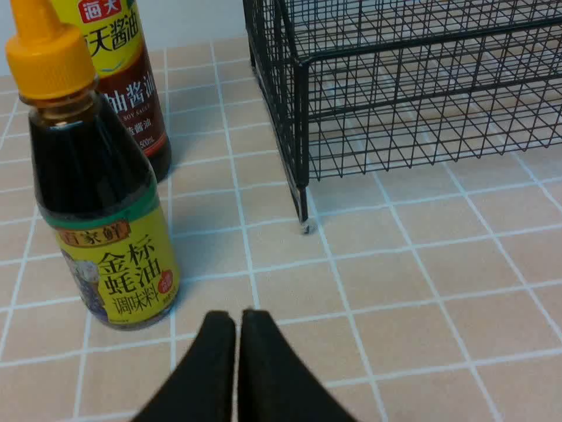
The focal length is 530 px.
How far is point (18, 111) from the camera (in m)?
0.47
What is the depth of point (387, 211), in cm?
33.1
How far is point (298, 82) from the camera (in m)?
0.25
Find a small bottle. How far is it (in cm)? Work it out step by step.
Pixel: (102, 194)
Opposite edges: (34, 185), (132, 137)
Size in pixels = √((132 − 34)² + (185 − 137)²) = 109 px
True size ≈ 4.6 cm
Distance from the camera = focal length × true size / size in pixels = 530 × 4.6 / 109 = 22.4 cm
